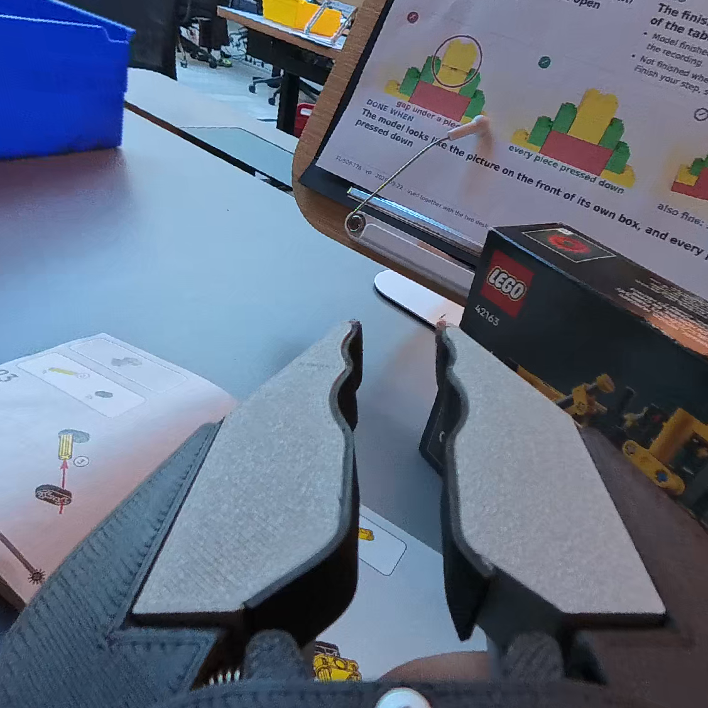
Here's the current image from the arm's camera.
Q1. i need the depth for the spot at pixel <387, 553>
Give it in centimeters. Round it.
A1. 20 centimeters.

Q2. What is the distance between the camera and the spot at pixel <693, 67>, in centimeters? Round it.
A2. 25 centimeters.

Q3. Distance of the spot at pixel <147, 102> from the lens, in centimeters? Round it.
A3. 71 centimeters.

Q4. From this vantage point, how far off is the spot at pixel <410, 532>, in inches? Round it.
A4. 8 inches.

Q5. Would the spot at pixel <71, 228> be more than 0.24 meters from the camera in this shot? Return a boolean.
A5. True

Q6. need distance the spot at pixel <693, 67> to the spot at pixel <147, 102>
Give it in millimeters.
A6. 660 millimeters.

